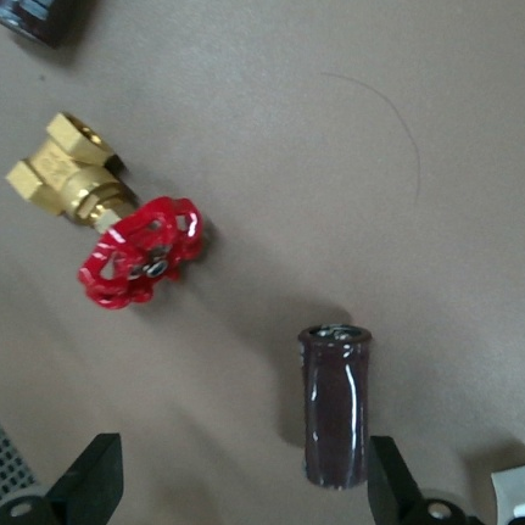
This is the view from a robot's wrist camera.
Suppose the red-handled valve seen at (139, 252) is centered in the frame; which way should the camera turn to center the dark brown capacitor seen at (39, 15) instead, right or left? left
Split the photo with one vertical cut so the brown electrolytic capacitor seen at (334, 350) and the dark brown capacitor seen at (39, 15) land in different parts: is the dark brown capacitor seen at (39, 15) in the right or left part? left
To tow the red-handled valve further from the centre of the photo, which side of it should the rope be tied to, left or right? left
